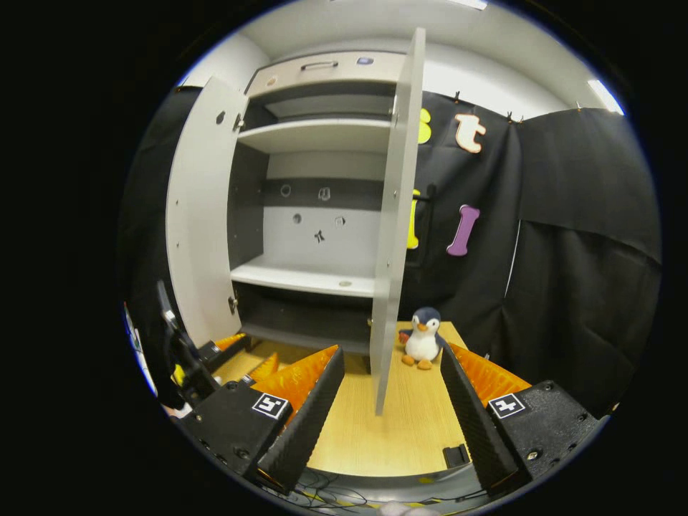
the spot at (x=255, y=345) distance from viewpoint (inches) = 28.4
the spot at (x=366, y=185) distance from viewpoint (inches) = 28.6
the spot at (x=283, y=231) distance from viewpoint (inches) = 32.7
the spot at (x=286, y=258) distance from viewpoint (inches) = 33.8
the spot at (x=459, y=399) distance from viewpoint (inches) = 3.2
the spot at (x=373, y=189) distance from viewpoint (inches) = 28.6
